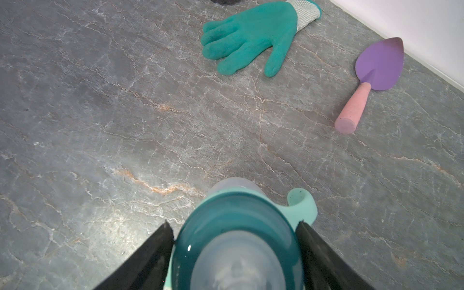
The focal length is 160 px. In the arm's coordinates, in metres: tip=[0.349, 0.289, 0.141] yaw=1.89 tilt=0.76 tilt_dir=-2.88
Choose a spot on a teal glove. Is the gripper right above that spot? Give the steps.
Teal glove: pixel (237, 37)
Going straight down, the gripper lands at: (228, 211)
Gap right in the picture ≈ 0.010 m
Gap up in the picture ≈ 0.246 m
Picture right, in the arm's axes = (cos(yaw), sin(yaw)) = (cos(1.89), sin(1.89)) = (-0.314, 0.949)
Picture up, in the arm's axes = (-sin(yaw), cos(yaw)) = (-0.949, -0.314)
Move = gap right × picture right + gap up × picture up = 0.010 × (-0.314, 0.949) + 0.246 × (-0.949, -0.314) = (-0.237, -0.068) m
Goal = tip + move = (0.349, 0.289) + (-0.237, -0.068) = (0.112, 0.221) m
Length of the move = √((-0.237)² + (-0.068)²) = 0.247 m
Lined up (within 0.02 m)? 0.247 ≥ 0.02, so no
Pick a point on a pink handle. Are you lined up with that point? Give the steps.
Pink handle: pixel (347, 121)
Going straight down, the gripper lands at: (228, 211)
Gap right in the picture ≈ 0.156 m
Gap up in the picture ≈ 0.109 m
Picture right, in the arm's axes = (cos(yaw), sin(yaw)) = (cos(1.89), sin(1.89)) = (-0.314, 0.949)
Picture up, in the arm's axes = (-sin(yaw), cos(yaw)) = (-0.949, -0.314)
Move = gap right × picture right + gap up × picture up = 0.156 × (-0.314, 0.949) + 0.109 × (-0.949, -0.314) = (-0.152, 0.114) m
Goal = tip + move = (0.349, 0.289) + (-0.152, 0.114) = (0.197, 0.403) m
Length of the move = √((-0.152)² + 0.114²) = 0.190 m
Lined up (within 0.02 m)? 0.190 ≥ 0.02, so no
